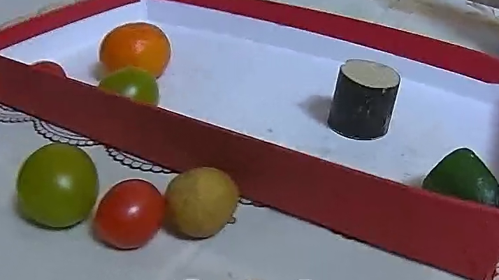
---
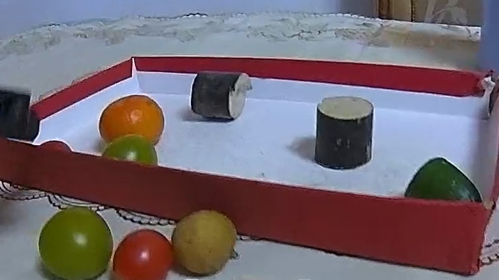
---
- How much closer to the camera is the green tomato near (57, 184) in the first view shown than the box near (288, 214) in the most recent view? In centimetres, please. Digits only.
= 4.1
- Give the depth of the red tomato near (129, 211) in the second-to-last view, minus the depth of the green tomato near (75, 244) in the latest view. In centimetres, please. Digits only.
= -2.9
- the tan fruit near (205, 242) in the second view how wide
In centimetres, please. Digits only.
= 2.9
